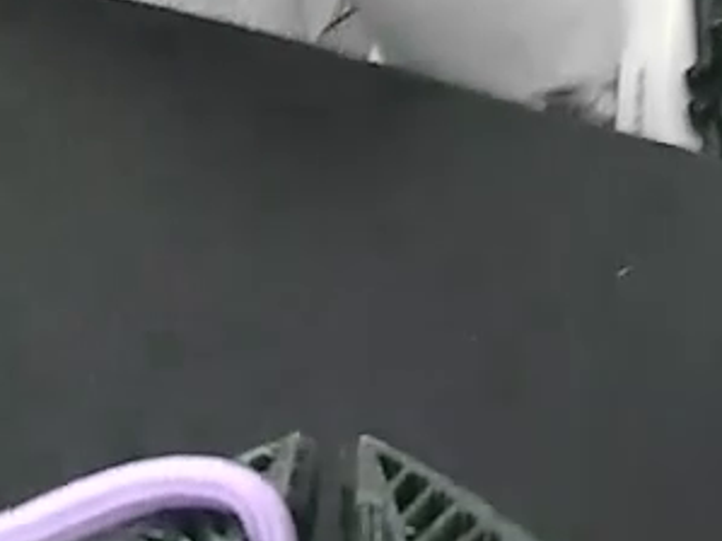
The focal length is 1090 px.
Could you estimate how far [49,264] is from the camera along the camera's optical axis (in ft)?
1.01

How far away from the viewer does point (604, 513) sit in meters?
0.30

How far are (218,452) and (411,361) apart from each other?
2.35 inches

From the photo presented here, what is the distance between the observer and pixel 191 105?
33.4 centimetres

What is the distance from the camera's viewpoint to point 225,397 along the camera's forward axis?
0.30 metres

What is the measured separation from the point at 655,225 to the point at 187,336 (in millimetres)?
146

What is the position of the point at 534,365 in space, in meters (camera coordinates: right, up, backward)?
(0.050, -0.028, -0.313)

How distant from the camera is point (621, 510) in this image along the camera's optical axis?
0.30 metres

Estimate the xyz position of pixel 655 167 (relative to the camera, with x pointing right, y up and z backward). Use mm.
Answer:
(93, 32, -343)

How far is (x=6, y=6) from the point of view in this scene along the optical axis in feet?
1.11

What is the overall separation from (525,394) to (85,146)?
14.7 centimetres

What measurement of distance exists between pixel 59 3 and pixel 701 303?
0.22 metres

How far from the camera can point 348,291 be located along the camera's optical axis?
316 mm

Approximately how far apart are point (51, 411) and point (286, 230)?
82 mm

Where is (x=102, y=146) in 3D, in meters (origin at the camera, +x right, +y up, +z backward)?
(-0.076, 0.036, -0.325)

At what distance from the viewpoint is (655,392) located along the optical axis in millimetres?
314

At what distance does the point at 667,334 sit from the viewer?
32.2cm

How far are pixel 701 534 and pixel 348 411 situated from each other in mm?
104
